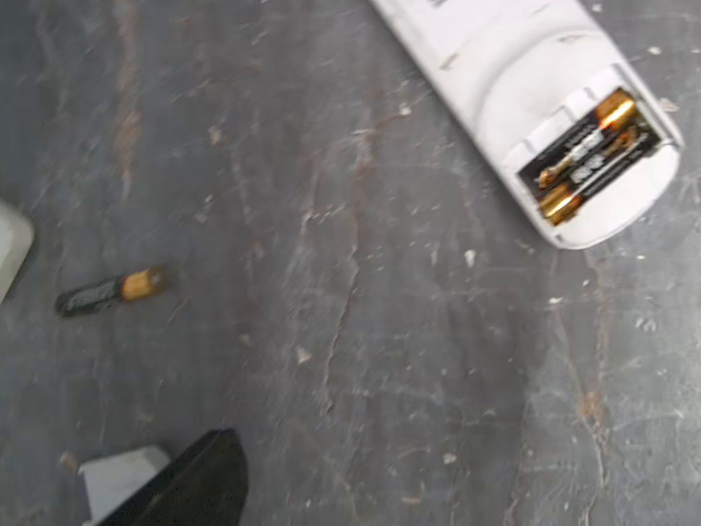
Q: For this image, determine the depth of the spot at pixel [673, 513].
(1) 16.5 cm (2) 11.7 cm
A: 1
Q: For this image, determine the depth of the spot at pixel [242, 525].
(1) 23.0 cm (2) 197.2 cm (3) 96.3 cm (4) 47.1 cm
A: 1
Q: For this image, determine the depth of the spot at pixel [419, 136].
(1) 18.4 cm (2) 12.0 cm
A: 1
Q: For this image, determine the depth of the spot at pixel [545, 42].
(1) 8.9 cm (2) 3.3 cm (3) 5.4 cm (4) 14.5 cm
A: 4
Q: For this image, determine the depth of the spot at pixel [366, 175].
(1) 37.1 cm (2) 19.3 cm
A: 2
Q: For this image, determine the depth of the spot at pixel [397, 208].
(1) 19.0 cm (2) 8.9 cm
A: 1
